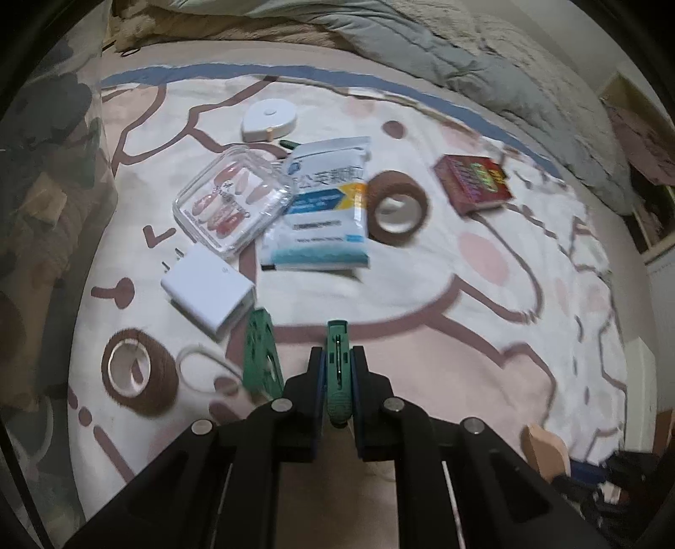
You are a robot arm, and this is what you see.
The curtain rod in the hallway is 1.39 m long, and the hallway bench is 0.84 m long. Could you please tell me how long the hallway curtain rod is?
1.39 m
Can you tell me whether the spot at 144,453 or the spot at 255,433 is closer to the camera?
spot at 255,433
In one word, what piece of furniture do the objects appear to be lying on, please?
Bed
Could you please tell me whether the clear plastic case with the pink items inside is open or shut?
It is shut.
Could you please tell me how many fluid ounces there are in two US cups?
There are 16 US fluid ounces in two US cups.
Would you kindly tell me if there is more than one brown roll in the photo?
Yes, there are two brown rolls in the photo.
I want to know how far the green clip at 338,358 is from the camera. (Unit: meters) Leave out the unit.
0.115
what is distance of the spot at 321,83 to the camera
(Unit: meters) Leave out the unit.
0.216
